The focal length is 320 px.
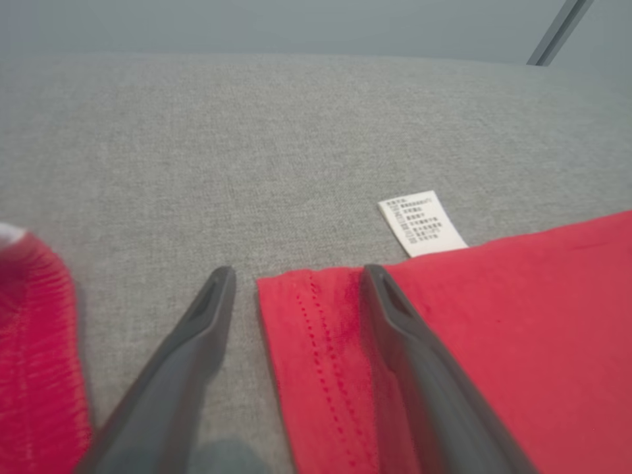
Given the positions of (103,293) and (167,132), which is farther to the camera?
(167,132)

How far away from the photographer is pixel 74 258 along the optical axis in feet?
0.341

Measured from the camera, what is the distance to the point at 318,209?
0.131m

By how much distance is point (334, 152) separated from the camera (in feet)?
0.504

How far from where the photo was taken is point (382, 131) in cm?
17.0

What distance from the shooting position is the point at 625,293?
120 mm

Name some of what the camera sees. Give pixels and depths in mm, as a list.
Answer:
- white care label [422, 223]: 134 mm

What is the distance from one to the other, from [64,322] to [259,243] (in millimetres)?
61

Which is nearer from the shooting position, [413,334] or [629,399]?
[413,334]

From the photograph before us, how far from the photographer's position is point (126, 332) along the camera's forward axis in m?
0.093

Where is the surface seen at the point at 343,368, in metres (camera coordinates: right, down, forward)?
(0.007, 0.036, 0.089)

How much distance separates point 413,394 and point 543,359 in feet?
0.189

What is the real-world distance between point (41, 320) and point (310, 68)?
0.632 ft

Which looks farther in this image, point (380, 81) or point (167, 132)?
point (380, 81)

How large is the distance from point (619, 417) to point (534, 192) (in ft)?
0.323

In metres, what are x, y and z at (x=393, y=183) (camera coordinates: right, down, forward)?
(0.034, -0.024, 0.146)

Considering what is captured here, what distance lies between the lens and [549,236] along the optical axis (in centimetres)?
13.2

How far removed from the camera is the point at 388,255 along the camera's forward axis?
122 millimetres
